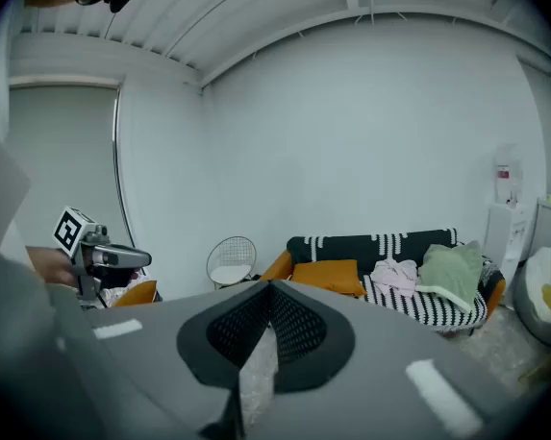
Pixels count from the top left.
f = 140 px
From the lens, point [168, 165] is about 54.8 in away.
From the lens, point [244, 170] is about 68.2 in away.
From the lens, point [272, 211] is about 67.5 in away.
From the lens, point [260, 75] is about 52.5 in away.
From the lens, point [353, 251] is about 54.8 in away.
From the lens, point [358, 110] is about 42.5 in away.
